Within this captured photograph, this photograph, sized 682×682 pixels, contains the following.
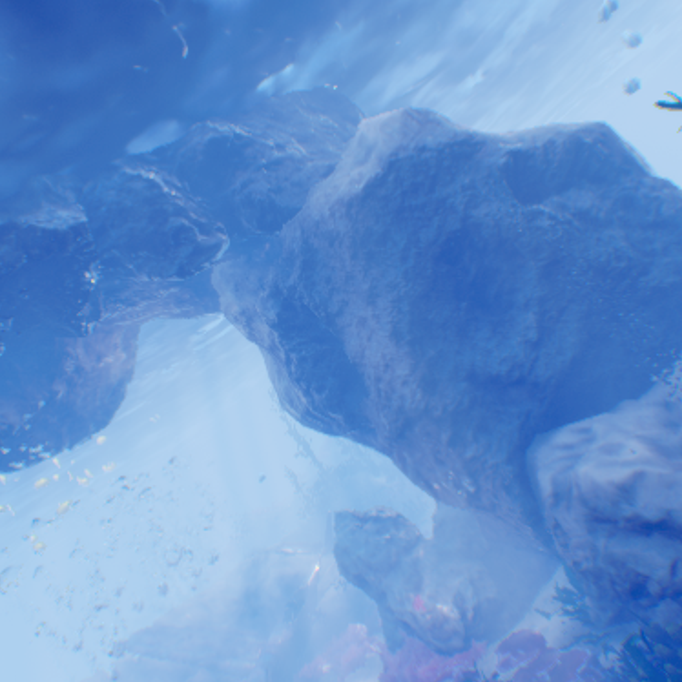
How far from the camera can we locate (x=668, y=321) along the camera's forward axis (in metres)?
11.5

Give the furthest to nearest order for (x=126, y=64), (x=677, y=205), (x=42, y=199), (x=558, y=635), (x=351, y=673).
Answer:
(x=351, y=673), (x=558, y=635), (x=677, y=205), (x=42, y=199), (x=126, y=64)

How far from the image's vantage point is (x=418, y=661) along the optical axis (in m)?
13.6

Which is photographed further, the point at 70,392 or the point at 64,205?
the point at 70,392

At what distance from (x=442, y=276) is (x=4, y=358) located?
9722mm

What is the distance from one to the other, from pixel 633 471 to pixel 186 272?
850 cm

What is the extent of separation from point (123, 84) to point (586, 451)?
1001 centimetres

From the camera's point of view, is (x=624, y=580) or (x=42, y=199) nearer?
(x=624, y=580)

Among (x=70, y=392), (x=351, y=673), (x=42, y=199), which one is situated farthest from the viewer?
(x=351, y=673)

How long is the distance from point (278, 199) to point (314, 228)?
1.18 metres

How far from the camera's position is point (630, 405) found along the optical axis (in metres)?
11.3

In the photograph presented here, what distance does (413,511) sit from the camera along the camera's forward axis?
2919 cm

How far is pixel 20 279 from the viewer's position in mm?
10277

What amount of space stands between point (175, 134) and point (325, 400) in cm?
680

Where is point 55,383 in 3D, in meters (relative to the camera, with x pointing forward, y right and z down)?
(12.79, -6.51, 0.96)

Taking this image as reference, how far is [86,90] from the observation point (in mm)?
9232

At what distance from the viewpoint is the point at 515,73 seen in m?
27.3

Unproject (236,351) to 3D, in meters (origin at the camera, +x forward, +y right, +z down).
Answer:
(40.36, -7.45, 0.62)

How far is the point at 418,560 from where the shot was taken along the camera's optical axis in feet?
49.2

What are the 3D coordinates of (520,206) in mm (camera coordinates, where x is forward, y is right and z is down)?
(10705, 3180, -2438)

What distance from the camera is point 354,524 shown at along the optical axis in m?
16.4

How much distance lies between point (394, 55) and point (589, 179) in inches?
319

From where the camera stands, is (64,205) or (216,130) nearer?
(64,205)
